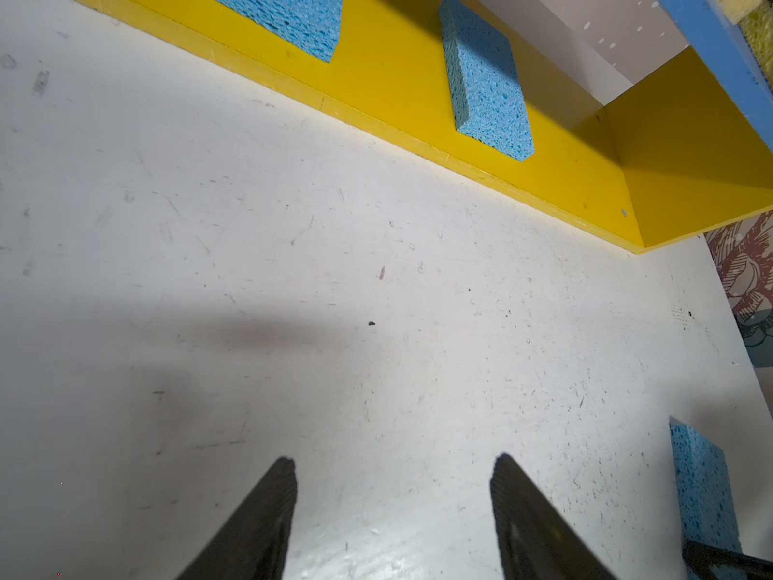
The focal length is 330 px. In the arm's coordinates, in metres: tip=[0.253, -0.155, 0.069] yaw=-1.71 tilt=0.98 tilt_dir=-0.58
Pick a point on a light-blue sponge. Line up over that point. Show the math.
Light-blue sponge: at (489, 107)
Going straight down, the gripper lands at: (318, 453)
Gap right in the image ~ 0.102 m
Gap up in the image ~ 0.220 m
Image right, in the arm's axes = (cos(yaw), sin(yaw)) = (cos(-1.71), sin(-1.71)) = (-0.139, -0.990)
Image up, in the arm's axes = (-sin(yaw), cos(yaw)) = (0.990, -0.139)
Move = gap right * image right + gap up * image up = 0.102 * (-0.139, -0.990) + 0.220 * (0.990, -0.139) = (0.204, -0.132) m
Target = tip + move = (0.253, -0.155) + (0.204, -0.132) = (0.457, -0.287) m
Length of the move = sqrt(0.204**2 + (-0.132)**2) = 0.243 m
Lined up before the move (within 0.02 m)? 0.243 >= 0.02, so no
